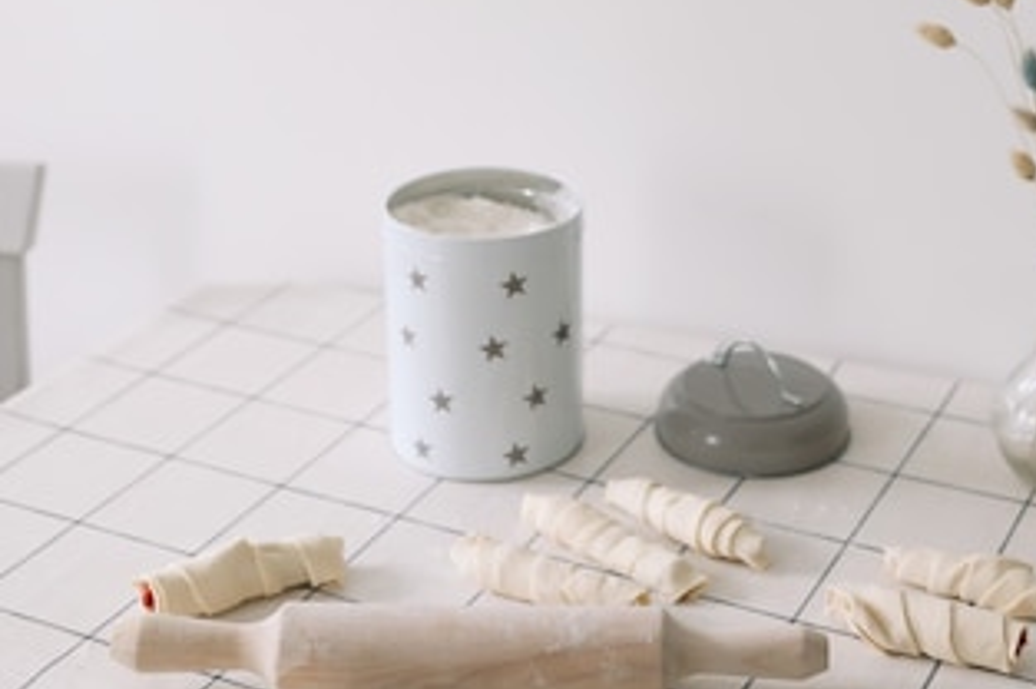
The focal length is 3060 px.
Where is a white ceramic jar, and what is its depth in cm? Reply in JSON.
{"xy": [484, 322], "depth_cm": 173.3}
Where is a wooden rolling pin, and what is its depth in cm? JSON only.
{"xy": [474, 647], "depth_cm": 150.9}
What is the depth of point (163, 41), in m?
2.093
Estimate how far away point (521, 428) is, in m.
1.742
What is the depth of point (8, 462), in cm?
173.6
